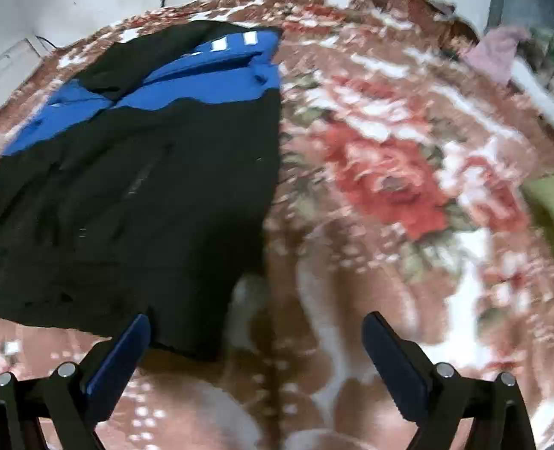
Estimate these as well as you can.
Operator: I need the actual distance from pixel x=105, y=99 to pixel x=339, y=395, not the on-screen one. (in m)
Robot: 0.494 meters
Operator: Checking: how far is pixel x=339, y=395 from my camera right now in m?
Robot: 0.116 meters
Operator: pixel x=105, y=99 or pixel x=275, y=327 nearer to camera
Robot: pixel x=275, y=327
